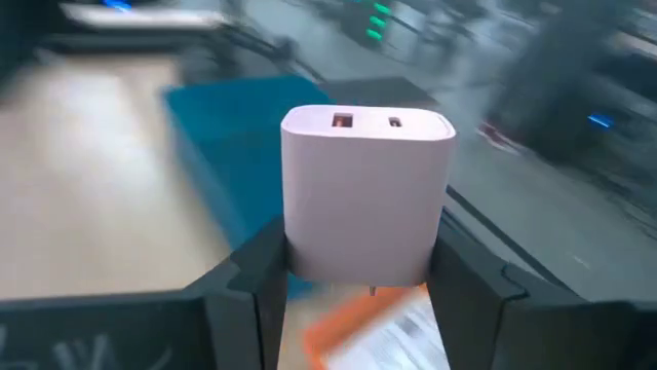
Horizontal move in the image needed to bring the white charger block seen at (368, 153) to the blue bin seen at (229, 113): left.
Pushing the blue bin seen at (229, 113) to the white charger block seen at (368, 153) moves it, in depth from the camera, closer
